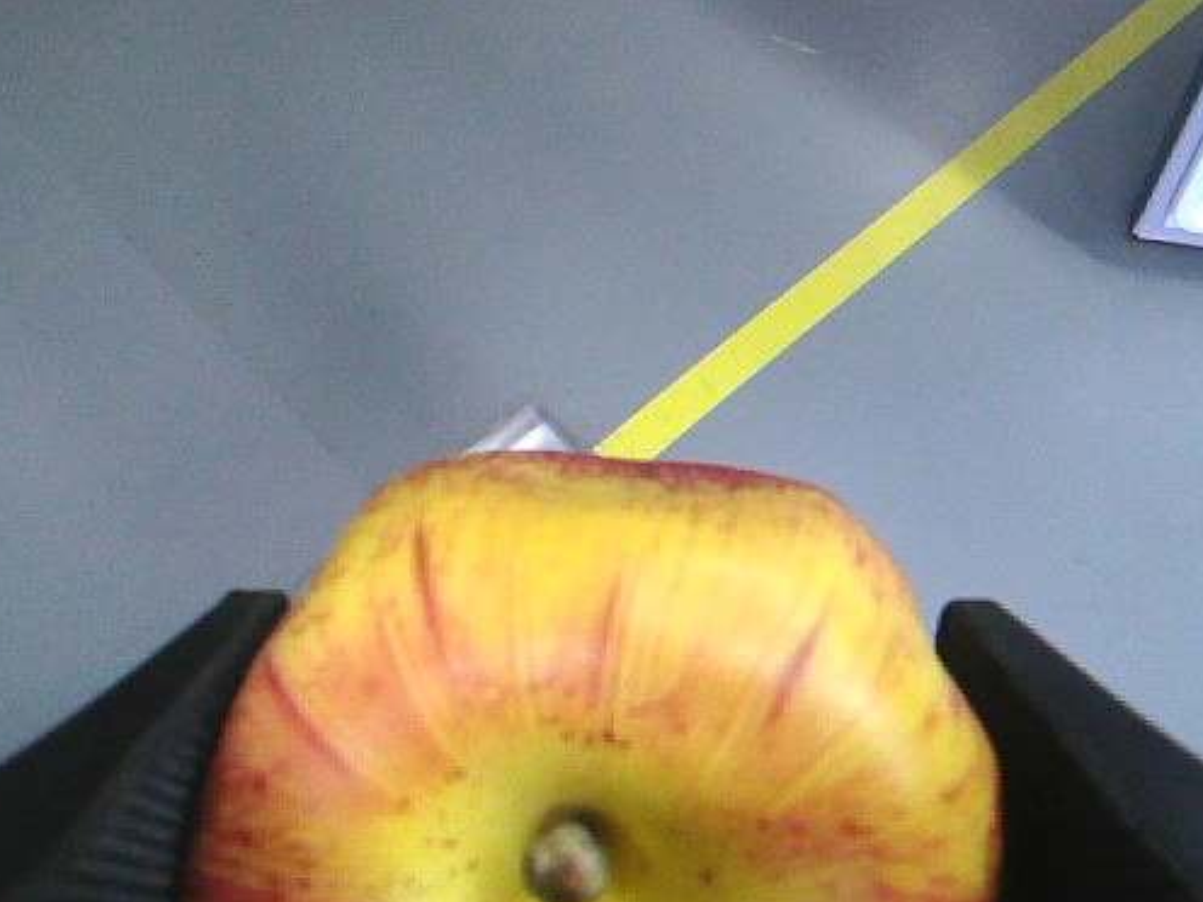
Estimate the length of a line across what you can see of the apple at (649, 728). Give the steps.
Actual size ~ 6.2 cm
Edges: (224, 728), (981, 728)
Apparent size = 981 - 224 = 757 px
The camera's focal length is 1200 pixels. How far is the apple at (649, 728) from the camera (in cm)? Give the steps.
Distance from the camera = focal length * actual size / apparent size = 1200 * 6.2 / 757 = 9.8 cm
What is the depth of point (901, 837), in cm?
9.5
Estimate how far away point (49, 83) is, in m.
1.640
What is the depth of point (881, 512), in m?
1.200
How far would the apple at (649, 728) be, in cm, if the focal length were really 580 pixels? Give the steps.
Distance from the camera = focal length * actual size / apparent size = 580 * 6.2 / 757 = 4.8 cm
